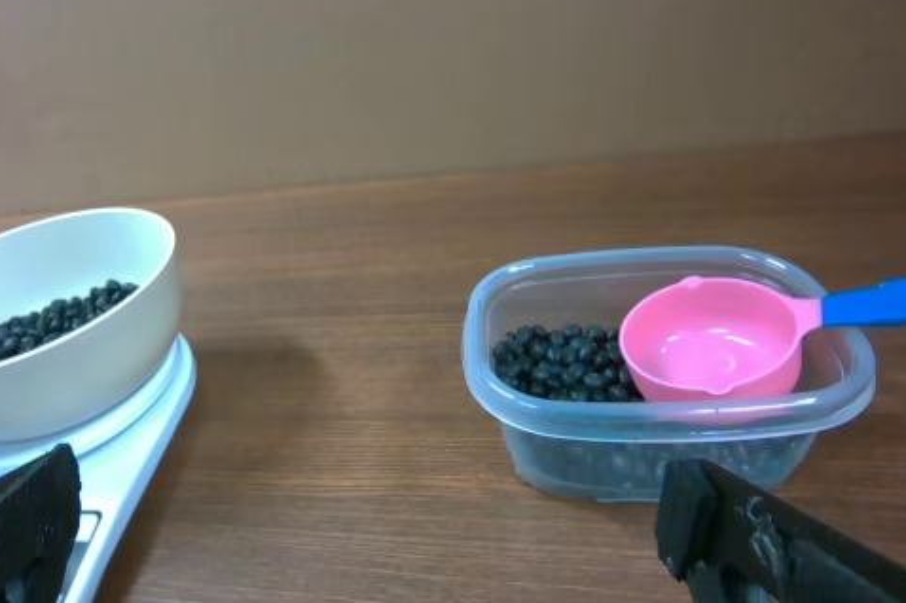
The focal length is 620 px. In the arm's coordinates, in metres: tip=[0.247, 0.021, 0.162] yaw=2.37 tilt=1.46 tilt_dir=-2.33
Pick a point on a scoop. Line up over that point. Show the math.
Scoop: pixel (715, 330)
Where the gripper would land: below the picture
Offset right in the picture ~ 0.145 m
Offset up in the picture ~ 0.173 m
Picture right, in the arm's axes = (cos(yaw), sin(yaw)) = (cos(2.37), sin(2.37)) = (-0.717, 0.697)
Picture up, in the arm's axes = (-sin(yaw), cos(yaw)) = (-0.697, -0.717)
Move = offset right * picture right + offset up * picture up = 0.145 * (-0.717, 0.697) + 0.173 * (-0.697, -0.717) = (-0.225, -0.023) m
Target = tip + move = (0.247, 0.021) + (-0.225, -0.023) = (0.022, -0.002) m
Length of the move = sqrt((-0.225)**2 + (-0.023)**2) = 0.226 m
Lined up already (within 0.02 m)? 0.226 >= 0.02, so no
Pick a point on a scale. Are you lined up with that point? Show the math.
Scale: pixel (122, 440)
Where the gripper would land: below the picture
Offset right in the picture ~ -0.162 m
Offset up in the picture ~ 0.168 m
Picture right, in the arm's axes = (cos(yaw), sin(yaw)) = (cos(2.37), sin(2.37)) = (-0.717, 0.697)
Picture up, in the arm's axes = (-sin(yaw), cos(yaw)) = (-0.697, -0.717)
Move = offset right * picture right + offset up * picture up = -0.162 * (-0.717, 0.697) + 0.168 * (-0.697, -0.717) = (-0.001, -0.233) m
Target = tip + move = (0.247, 0.021) + (-0.001, -0.233) = (0.246, -0.212) m
Length of the move = sqrt((-0.001)**2 + (-0.233)**2) = 0.233 m
Lined up (within 0.02 m)? 0.233 >= 0.02, so no
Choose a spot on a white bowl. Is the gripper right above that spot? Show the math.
White bowl: pixel (29, 395)
Where the gripper would land: below the picture
Offset right in the picture ~ -0.179 m
Offset up in the picture ~ 0.147 m
Picture right, in the arm's axes = (cos(yaw), sin(yaw)) = (cos(2.37), sin(2.37)) = (-0.717, 0.697)
Picture up, in the arm's axes = (-sin(yaw), cos(yaw)) = (-0.697, -0.717)
Move = offset right * picture right + offset up * picture up = -0.179 * (-0.717, 0.697) + 0.147 * (-0.697, -0.717) = (0.026, -0.230) m
Target = tip + move = (0.247, 0.021) + (0.026, -0.230) = (0.273, -0.209) m
Length of the move = sqrt(0.026**2 + (-0.230)**2) = 0.231 m
Lined up (within 0.02 m)? 0.231 >= 0.02, so no
